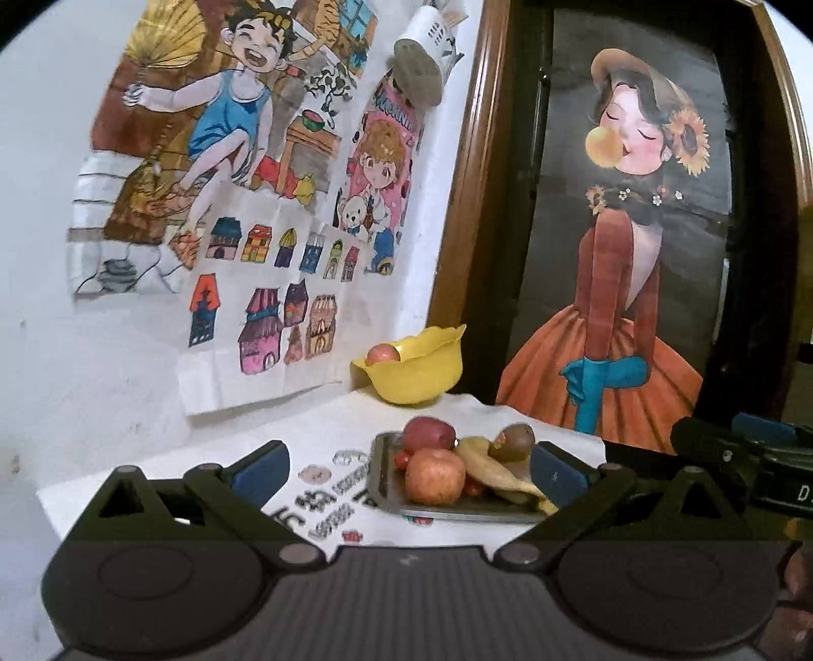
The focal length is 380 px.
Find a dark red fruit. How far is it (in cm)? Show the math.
Location: (430, 432)
Opposite edges: (402, 435), (454, 431)
Size in the image = sqrt((454 - 402)^2 + (435 - 431)^2) = 52 px
Actual size ≈ 6.6 cm
Distance = focal length * actual size / size in the image = 380 * 6.6 / 52 = 48.2 cm
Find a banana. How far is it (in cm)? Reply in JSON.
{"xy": [501, 473], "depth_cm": 38.4}
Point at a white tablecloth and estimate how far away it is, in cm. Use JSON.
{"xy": [315, 422], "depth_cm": 54.5}
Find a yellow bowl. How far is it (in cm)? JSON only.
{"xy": [414, 374], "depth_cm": 64.0}
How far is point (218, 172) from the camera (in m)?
0.334
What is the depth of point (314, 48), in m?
0.379
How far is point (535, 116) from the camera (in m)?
0.916
